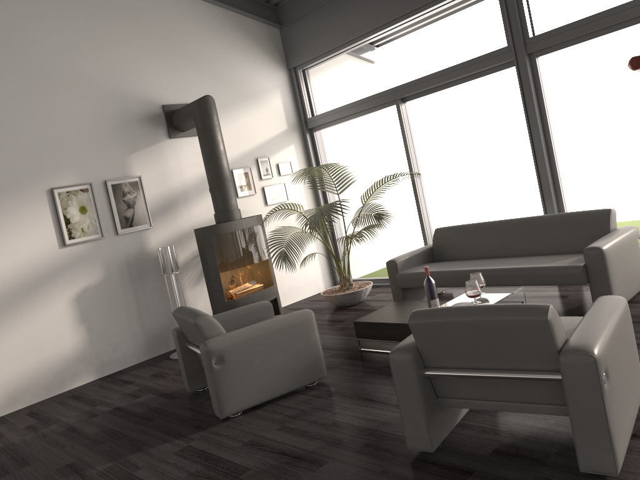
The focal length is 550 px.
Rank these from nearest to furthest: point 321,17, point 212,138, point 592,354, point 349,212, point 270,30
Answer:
point 592,354
point 212,138
point 321,17
point 270,30
point 349,212

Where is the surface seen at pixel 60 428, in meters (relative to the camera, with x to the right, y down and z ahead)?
(-1.97, 1.60, 4.22)

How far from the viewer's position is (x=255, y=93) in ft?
23.5

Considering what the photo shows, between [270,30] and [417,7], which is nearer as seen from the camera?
[417,7]

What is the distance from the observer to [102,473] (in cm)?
326

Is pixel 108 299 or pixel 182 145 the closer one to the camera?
pixel 108 299

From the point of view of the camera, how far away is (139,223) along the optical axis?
19.4ft

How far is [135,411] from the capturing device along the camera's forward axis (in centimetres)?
424

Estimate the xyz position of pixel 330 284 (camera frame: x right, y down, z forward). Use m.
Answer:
(0.15, 0.92, 7.72)

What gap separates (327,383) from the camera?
13.0 ft

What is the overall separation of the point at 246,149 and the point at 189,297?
199cm

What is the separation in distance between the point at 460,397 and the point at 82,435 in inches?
110

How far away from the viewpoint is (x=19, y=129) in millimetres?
5233

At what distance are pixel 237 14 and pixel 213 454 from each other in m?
5.61

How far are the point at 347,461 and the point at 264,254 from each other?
356 cm

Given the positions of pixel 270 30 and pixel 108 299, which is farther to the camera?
pixel 270 30

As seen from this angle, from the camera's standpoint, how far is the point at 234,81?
6.97 meters

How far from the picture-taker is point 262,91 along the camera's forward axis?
23.8ft

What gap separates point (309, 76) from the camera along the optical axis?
25.1 ft

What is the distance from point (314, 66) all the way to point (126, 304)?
393cm

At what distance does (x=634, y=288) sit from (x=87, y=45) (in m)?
5.60

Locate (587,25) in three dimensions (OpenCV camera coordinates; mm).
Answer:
(2336, -1684, 4841)

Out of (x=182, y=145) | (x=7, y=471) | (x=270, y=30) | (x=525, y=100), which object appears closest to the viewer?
(x=7, y=471)
